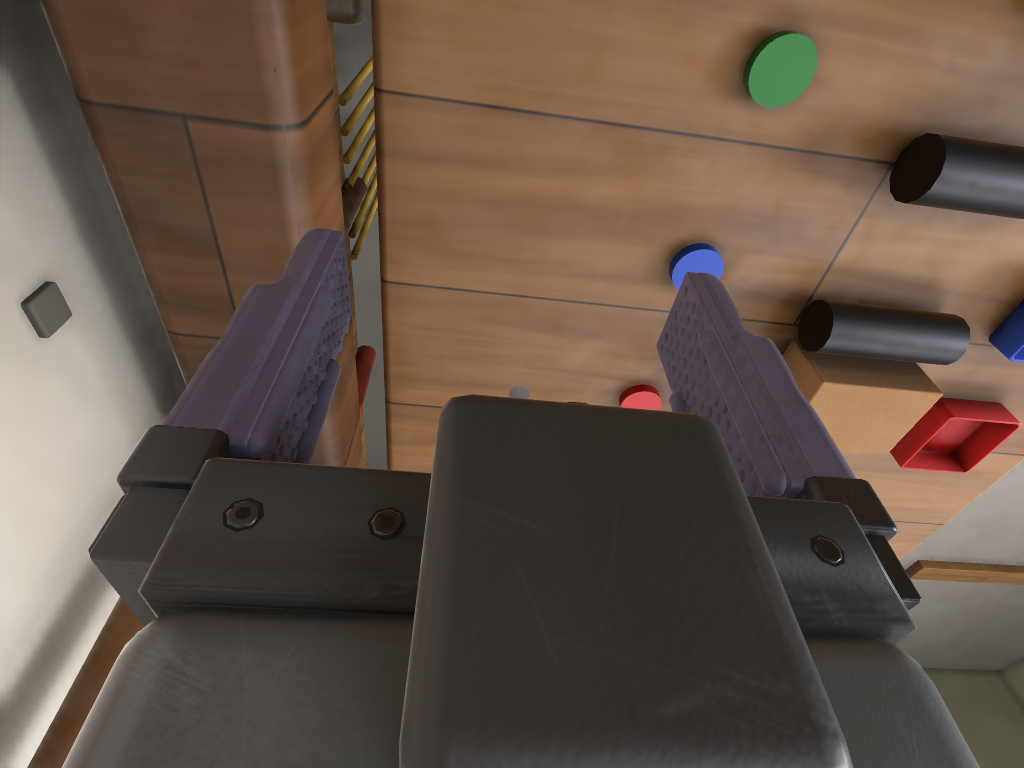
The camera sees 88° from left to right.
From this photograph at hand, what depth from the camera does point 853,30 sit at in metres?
0.317

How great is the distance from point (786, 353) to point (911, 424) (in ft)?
0.399

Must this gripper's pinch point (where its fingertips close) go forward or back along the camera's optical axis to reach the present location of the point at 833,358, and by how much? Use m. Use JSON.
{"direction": "forward", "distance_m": 0.303}

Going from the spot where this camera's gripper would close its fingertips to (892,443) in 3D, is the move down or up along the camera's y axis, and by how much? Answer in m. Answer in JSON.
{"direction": "down", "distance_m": 0.081}

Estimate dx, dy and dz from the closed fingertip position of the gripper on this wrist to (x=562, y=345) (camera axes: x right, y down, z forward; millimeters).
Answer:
(45, -8, 321)

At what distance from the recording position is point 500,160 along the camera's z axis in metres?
0.365

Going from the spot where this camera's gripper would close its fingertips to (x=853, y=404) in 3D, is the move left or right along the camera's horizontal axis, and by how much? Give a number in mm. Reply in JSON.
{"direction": "right", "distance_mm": 289}

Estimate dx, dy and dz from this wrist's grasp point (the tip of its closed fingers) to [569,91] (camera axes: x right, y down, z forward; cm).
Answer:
(3.6, -15.9, 18.1)

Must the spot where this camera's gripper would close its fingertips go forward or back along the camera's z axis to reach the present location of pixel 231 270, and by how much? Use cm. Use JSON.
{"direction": "forward", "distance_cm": 16.2}

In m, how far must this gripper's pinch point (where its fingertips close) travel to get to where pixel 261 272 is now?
0.227

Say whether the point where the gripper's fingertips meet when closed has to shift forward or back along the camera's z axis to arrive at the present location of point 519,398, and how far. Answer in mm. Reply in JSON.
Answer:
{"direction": "back", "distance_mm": 98}

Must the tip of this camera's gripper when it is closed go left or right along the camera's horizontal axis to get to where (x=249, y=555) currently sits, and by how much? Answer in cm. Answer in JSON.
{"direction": "left", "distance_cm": 3.2}

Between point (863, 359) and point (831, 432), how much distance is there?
0.227 feet

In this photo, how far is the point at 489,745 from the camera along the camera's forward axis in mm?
34

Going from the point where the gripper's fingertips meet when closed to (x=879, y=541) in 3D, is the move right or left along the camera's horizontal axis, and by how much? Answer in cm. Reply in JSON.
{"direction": "right", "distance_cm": 6.2}

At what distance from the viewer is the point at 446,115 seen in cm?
34.5

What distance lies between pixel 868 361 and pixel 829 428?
6.7 centimetres

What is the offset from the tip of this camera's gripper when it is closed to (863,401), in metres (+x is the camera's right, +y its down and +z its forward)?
(0.296, 0.041, 0.291)

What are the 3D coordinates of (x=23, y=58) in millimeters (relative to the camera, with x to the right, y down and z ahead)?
(-250, -167, 272)

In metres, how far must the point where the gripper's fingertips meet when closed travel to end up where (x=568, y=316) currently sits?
0.305
